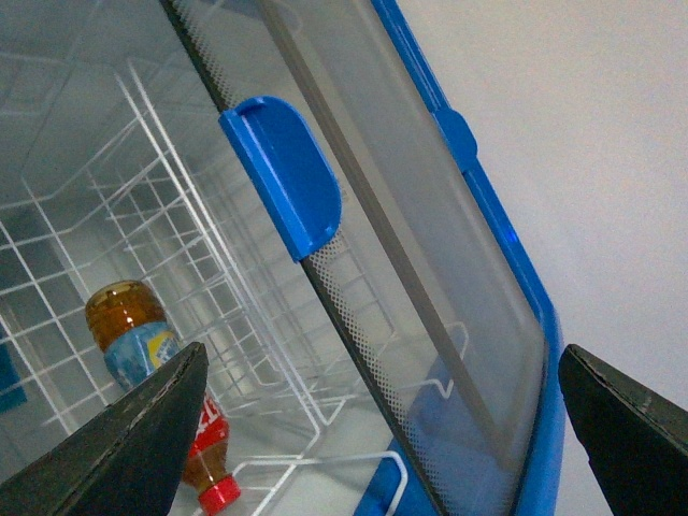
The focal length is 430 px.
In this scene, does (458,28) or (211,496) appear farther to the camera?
(458,28)

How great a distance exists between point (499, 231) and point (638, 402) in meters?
0.466

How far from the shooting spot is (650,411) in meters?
0.075

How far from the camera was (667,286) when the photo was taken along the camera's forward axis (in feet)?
1.665

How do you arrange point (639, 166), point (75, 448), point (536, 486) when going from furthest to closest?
point (639, 166), point (536, 486), point (75, 448)

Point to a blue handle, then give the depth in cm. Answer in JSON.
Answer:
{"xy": [285, 177], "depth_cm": 20.3}

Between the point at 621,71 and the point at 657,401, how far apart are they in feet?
1.726

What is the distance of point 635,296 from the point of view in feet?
1.722

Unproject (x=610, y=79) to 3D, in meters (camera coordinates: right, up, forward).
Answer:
(0.301, 0.208, 0.479)

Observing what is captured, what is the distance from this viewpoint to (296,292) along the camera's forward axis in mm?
625

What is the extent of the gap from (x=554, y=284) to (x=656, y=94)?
9.62 inches

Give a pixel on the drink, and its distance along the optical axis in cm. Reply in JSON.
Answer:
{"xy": [133, 350], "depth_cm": 36.5}

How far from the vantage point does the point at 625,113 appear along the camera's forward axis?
1.580 ft

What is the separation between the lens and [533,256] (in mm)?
567

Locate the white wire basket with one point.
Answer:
(130, 215)

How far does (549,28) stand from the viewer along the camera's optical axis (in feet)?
1.612

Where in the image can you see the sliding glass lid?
(430, 291)

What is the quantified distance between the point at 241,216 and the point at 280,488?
387 mm

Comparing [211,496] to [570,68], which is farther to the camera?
[570,68]

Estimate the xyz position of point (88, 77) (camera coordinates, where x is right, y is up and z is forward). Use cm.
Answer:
(-21.4, 15.5, 35.5)

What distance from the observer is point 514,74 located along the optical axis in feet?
1.705
